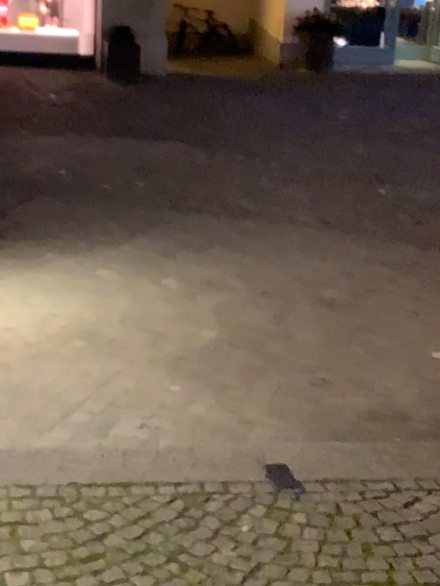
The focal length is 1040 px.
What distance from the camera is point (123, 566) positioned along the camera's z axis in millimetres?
2515

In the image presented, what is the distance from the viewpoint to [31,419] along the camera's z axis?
4197 mm

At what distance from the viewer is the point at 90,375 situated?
4655mm

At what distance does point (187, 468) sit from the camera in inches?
120

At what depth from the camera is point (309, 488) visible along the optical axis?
117 inches

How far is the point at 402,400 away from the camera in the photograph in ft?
15.1
